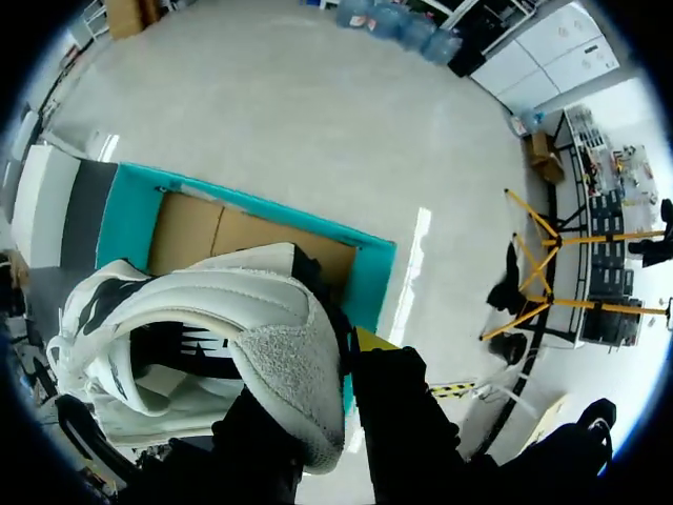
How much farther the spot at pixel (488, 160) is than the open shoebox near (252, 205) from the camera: 1.2 meters.
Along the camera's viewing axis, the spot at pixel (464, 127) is 1.4 meters out.
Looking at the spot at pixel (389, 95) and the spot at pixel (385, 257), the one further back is the spot at pixel (389, 95).
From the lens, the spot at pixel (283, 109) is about 1.1 meters away.
